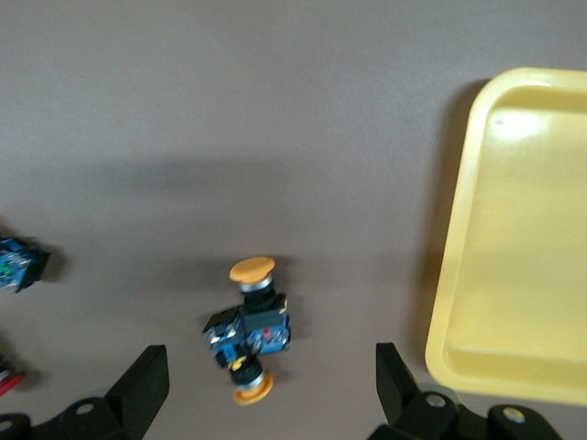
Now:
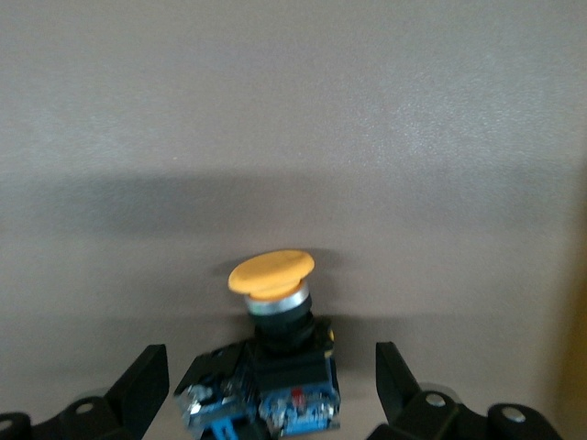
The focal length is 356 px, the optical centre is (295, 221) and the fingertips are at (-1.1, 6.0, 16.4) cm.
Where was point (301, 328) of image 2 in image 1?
[267, 298]
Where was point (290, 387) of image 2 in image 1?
[263, 328]
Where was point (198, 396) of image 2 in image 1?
[215, 333]
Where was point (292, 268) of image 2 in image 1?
[263, 267]
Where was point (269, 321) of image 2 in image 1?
[251, 294]
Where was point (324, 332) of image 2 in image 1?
[281, 300]
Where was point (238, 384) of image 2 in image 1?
[235, 327]
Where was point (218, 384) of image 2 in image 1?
[225, 327]
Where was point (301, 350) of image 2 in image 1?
[268, 309]
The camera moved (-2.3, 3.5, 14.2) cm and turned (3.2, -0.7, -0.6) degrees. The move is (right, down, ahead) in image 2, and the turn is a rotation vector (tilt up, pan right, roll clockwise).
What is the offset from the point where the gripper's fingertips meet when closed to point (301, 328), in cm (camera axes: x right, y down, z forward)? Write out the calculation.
Match in image 1: (267, 298)
Lens distortion: small
Without the rotation = (267, 298) rotated by (-3.2, 0.7, 0.6) degrees = (270, 319)
Parallax in x = 270 - 301 = -31 px
Pixels from centre = 270 - 295 = -25 px
Depth = (focal length * move right - pixels from centre * move ahead) / parallax = (356 * (-2.3) - (-25) * 14.2) / (-31) = (-818.8 - (-355)) / (-31) = -463.8 / (-31) = 15.0 cm
Right of the camera = (x - centre x) * depth / focal length = (301 - 295) * 15.0 / 356 = 0.3 cm
Down from the camera = (y - centre y) * depth / focal length = (328 - 221) * 15.0 / 356 = 4.5 cm
Offset = (right, down, depth) - fingertips = (0.3, 4.5, 15.0) - (-1.1, 6.0, 16.4) = (1.4, -1.5, -1.4) cm
Between the fingers? maybe
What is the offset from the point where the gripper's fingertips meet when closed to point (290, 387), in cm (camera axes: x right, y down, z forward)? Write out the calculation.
Match in image 1: (263, 328)
Lens distortion: small
Without the rotation = (263, 328) rotated by (-3.2, 0.7, 0.6) degrees = (266, 350)
Parallax in y = 350 - 387 = -37 px
Pixels from centre = 350 - 221 = 129 px
Depth = (focal length * move down - pixels from centre * move ahead) / parallax = (356 * 3.5 - 129 * 14.2) / (-37) = (1246 - 1831.8) / (-37) = -585.8 / (-37) = 15.8 cm
Right of the camera = (x - centre x) * depth / focal length = (290 - 295) * 15.8 / 356 = -0.2 cm
Down from the camera = (y - centre y) * depth / focal length = (387 - 221) * 15.8 / 356 = 7.4 cm
Offset = (right, down, depth) - fingertips = (-0.2, 7.4, 15.8) - (-1.1, 6.0, 16.4) = (0.9, 1.4, -0.6) cm
Between the fingers? maybe
